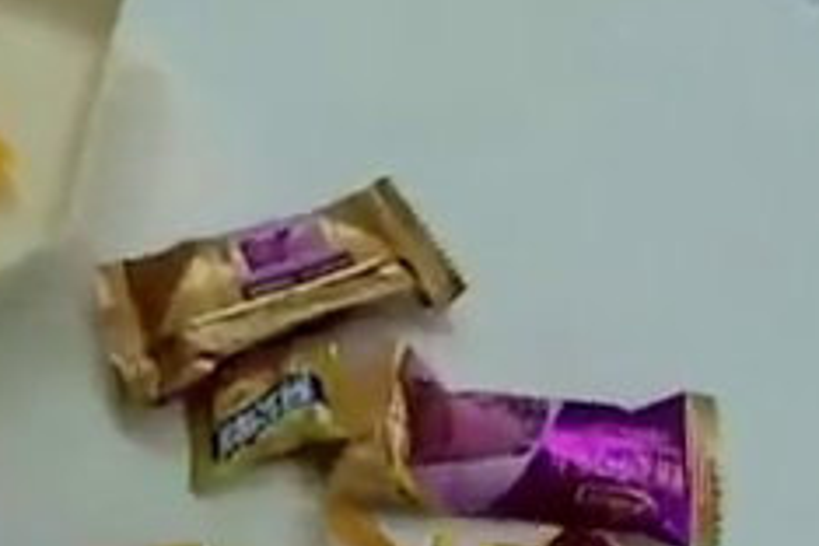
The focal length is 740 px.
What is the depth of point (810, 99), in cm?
25.4
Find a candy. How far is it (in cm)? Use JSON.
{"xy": [201, 302], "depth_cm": 16.2}
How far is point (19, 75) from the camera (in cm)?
22.9
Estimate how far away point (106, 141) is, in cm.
22.0
